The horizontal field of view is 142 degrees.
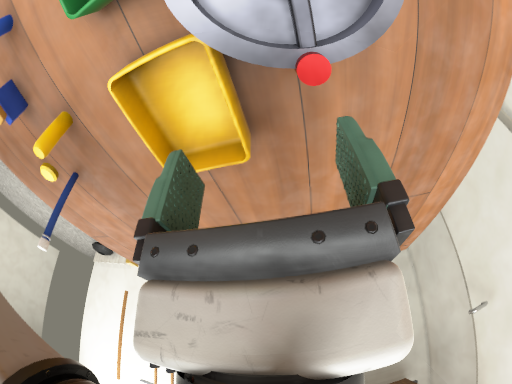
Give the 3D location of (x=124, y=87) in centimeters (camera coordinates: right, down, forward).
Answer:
(-11.2, -8.9, 13.5)

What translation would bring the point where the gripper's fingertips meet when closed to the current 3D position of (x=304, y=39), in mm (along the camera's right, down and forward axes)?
(20, -51, -48)

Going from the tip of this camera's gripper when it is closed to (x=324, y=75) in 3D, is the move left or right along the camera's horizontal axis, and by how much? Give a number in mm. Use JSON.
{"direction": "right", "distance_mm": 31}

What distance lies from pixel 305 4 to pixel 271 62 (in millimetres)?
36

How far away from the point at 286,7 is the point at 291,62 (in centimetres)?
3.2

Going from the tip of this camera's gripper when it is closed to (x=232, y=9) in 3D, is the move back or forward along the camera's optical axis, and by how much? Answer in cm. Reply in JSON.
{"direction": "back", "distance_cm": 5.4}

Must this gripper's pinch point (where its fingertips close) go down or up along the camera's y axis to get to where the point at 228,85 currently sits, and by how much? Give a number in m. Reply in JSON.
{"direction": "up", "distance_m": 0.056}

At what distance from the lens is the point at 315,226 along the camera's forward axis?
64 mm

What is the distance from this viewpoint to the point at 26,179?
0.790 ft

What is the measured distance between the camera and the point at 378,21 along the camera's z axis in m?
0.07

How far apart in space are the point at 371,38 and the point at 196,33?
88 mm

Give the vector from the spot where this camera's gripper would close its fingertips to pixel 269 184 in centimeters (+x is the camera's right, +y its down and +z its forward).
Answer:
(1.4, 1.4, 14.3)

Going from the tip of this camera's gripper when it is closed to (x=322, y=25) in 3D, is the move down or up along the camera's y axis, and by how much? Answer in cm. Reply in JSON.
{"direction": "up", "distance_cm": 6.4}

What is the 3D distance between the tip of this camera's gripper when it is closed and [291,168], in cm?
12.5

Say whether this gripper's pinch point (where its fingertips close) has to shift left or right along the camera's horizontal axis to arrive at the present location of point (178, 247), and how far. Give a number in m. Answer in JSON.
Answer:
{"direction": "left", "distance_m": 0.033}

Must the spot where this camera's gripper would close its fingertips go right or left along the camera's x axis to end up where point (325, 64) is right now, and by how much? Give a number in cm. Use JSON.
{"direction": "right", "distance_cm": 3.1}

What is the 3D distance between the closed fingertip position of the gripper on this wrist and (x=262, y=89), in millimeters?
76

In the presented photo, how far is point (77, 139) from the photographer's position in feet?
0.63

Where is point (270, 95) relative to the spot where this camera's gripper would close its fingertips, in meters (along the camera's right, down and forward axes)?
(0.009, -0.063, 0.043)

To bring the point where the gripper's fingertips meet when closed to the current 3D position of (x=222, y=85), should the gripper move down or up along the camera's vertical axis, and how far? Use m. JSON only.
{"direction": "up", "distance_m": 0.050}
